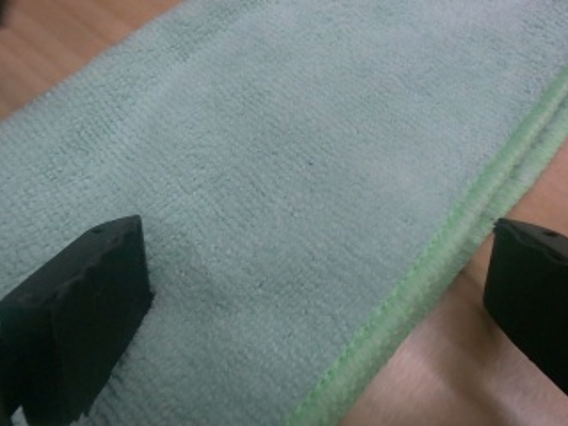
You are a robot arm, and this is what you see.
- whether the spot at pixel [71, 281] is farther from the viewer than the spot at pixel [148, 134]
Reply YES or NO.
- NO.
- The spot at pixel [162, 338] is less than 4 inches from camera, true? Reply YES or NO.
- YES.
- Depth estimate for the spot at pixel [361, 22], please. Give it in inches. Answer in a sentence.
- In camera coordinates, the spot at pixel [361, 22] has a depth of 5.4 inches.
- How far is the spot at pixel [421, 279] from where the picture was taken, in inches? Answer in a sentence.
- In camera coordinates, the spot at pixel [421, 279] has a depth of 3.6 inches.
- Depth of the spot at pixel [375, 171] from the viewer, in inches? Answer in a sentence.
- The camera sees the spot at pixel [375, 171] at a depth of 4.0 inches.
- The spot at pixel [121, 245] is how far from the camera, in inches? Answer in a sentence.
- The camera sees the spot at pixel [121, 245] at a depth of 2.9 inches.
